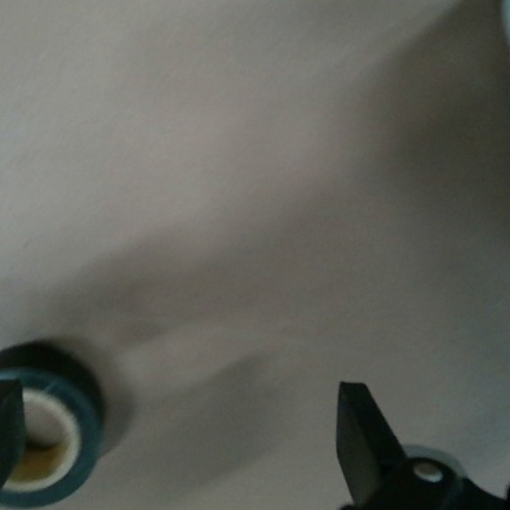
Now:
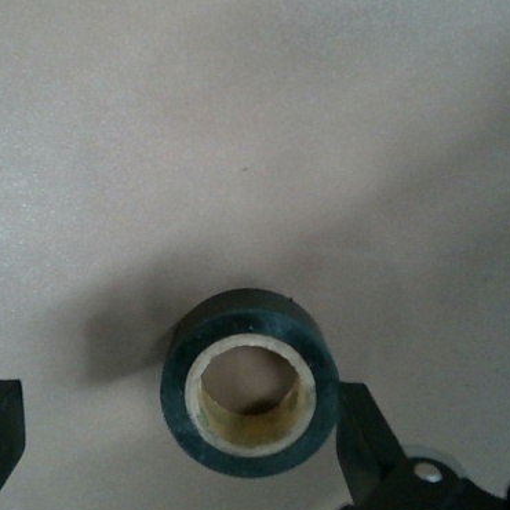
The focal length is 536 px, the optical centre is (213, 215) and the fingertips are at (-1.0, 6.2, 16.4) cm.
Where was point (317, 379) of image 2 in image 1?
[83, 438]
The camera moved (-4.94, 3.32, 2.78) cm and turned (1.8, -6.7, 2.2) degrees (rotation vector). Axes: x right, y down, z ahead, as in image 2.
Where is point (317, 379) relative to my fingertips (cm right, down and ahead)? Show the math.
Match in image 1: (83, 438)
Lens distortion: small
Without the rotation = (83, 438) rotated by (-1.8, 6.7, -2.2) degrees = (155, 457)
Parallax in x = 155 - 317 = -162 px
Pixels from centre = 155 - 213 = -58 px
Depth = (focal length * move right - pixels from centre * move ahead) / parallax = (536 * (-4.94) - (-58) * 2.78) / (-162) = (-2647.84 - (-161.24)) / (-162) = -2486.6 / (-162) = 15.3 cm
Right of the camera = (x - centre x) * depth / focal length = (317 - 213) * 15.3 / 536 = 3.0 cm
Down from the camera = (y - centre y) * depth / focal length = (379 - 215) * 15.3 / 536 = 4.7 cm
From the fingertips = (right, down, depth) - fingertips = (3.0, 4.7, 15.3) - (-1.0, 6.2, 16.4) = (4.0, -1.5, -1.1) cm
Is that point where the fingertips would close? maybe
